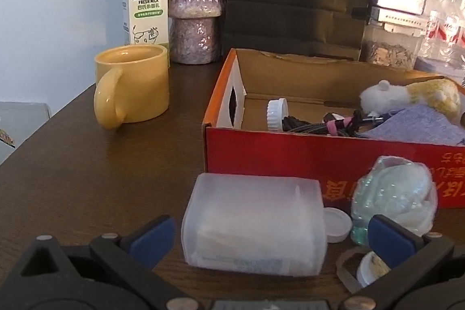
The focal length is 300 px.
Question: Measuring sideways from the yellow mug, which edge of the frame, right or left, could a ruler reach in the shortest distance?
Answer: Left

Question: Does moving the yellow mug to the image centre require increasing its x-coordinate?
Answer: Yes

